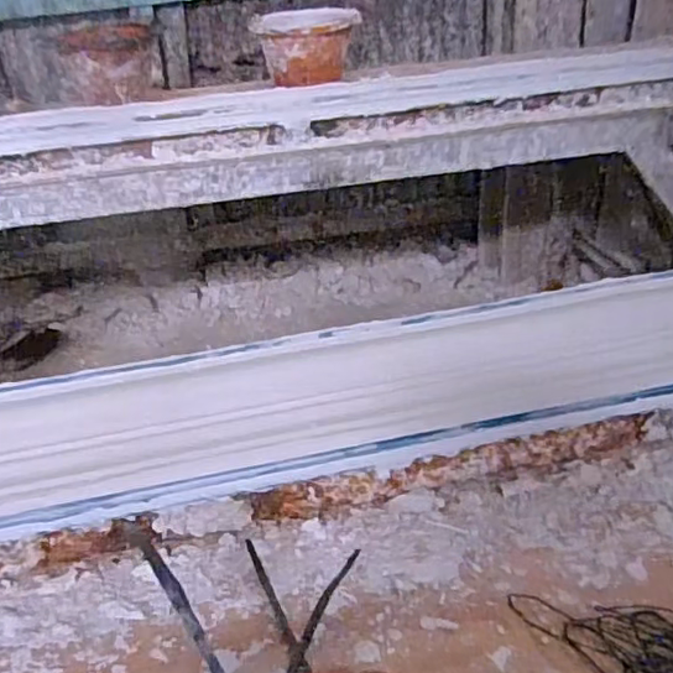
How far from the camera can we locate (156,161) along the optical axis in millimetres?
1346

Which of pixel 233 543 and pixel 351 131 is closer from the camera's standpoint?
pixel 233 543

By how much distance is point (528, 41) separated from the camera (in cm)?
226.9

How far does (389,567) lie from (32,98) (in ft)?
7.097

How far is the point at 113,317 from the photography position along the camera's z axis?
7.787 feet

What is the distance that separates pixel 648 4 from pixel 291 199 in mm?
1259

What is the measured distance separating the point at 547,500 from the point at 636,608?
4.32 inches

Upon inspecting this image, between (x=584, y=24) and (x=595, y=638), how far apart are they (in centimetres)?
228.6

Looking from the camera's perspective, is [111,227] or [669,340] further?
[111,227]

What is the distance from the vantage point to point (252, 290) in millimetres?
2525

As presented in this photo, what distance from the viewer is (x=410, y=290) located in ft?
8.620

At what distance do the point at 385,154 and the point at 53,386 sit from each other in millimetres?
1019

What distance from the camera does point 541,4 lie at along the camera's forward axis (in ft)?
7.282

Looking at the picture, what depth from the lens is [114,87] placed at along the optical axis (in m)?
1.622

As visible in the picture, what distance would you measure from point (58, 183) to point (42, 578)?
3.186 feet

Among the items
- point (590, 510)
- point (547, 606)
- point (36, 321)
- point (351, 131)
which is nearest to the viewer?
point (547, 606)

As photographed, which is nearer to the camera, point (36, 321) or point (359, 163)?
point (359, 163)

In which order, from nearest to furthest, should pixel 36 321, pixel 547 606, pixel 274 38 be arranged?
pixel 547 606 < pixel 274 38 < pixel 36 321

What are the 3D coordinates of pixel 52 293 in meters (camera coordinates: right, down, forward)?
(-1.004, -0.150, 2.450)

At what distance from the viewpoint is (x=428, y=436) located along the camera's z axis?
56.8cm

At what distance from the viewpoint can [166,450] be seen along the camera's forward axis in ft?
1.834

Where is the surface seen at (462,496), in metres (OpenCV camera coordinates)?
(0.102, 0.132, 0.589)

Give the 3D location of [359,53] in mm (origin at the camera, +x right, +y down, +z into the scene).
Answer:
(69, -935, 2424)
